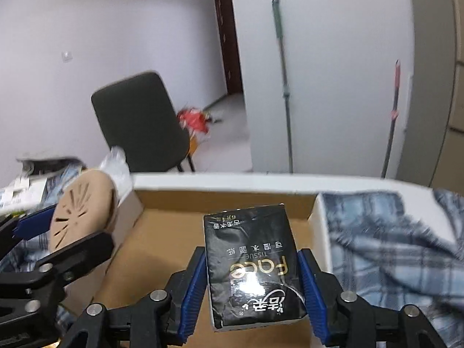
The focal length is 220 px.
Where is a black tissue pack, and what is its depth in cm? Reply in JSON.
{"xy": [252, 266], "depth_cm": 10.6}
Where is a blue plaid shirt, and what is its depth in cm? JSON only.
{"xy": [416, 255], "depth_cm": 17.0}
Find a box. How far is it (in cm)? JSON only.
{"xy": [164, 244], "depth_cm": 24.8}
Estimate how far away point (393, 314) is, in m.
0.07
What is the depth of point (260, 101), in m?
1.20
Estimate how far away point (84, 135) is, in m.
1.39
